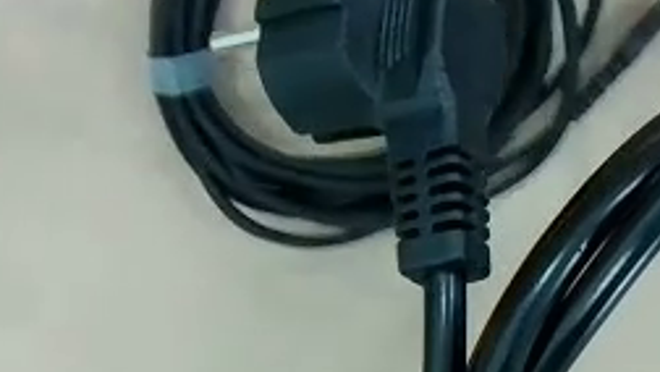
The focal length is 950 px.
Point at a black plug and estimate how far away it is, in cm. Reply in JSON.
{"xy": [383, 45], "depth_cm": 14.7}
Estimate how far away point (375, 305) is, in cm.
32.0
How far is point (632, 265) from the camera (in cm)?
13.8
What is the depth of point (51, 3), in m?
0.259
